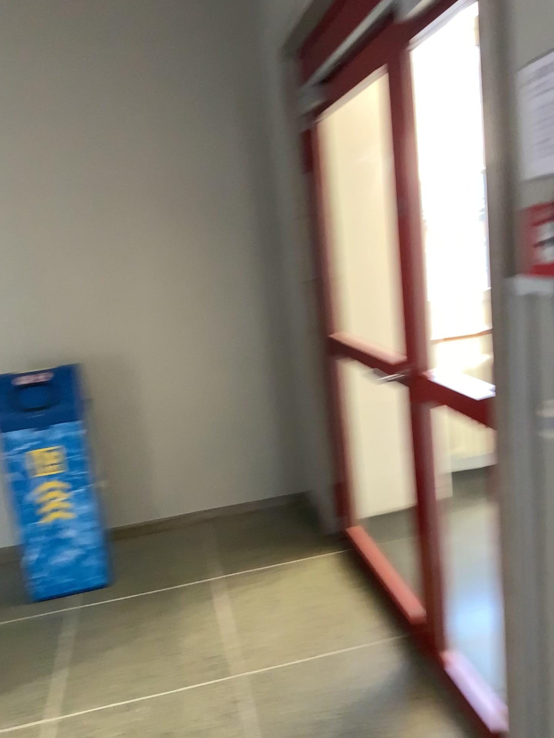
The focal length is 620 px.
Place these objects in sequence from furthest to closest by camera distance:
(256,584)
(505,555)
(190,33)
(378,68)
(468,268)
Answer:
(468,268), (190,33), (256,584), (378,68), (505,555)

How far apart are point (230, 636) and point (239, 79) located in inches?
107

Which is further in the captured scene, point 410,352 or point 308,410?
point 308,410

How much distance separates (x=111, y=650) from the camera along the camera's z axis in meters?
2.50

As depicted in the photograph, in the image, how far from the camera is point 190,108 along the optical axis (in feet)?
10.6

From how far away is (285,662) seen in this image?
7.61 ft

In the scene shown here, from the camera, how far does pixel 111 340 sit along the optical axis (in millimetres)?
3372

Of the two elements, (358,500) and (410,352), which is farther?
(358,500)

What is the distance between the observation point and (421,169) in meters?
2.19

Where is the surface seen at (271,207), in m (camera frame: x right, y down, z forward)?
(-0.03, -0.89, 3.42)

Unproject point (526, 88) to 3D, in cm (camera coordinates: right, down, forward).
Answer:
(47, -53, 116)

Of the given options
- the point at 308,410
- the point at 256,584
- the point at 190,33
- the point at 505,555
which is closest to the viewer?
the point at 505,555

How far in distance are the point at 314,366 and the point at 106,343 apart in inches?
44.9

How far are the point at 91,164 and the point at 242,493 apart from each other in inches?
79.3

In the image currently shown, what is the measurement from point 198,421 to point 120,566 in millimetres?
877

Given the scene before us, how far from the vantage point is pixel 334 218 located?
3.11m

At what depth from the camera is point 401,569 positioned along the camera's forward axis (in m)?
2.85

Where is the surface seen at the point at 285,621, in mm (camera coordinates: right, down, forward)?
(36, 1047, 2567)

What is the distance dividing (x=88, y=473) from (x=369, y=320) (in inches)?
63.0

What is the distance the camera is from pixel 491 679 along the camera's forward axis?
6.49 feet

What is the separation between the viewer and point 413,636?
2365 millimetres

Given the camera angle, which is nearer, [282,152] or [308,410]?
[282,152]

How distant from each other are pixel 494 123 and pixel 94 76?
251 cm
